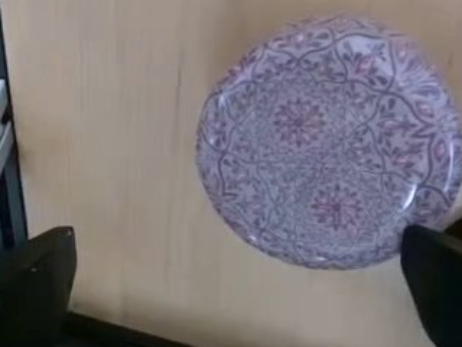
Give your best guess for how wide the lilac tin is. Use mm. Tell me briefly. The lilac tin: about 58 mm.
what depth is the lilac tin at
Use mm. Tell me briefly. 103 mm from the camera.
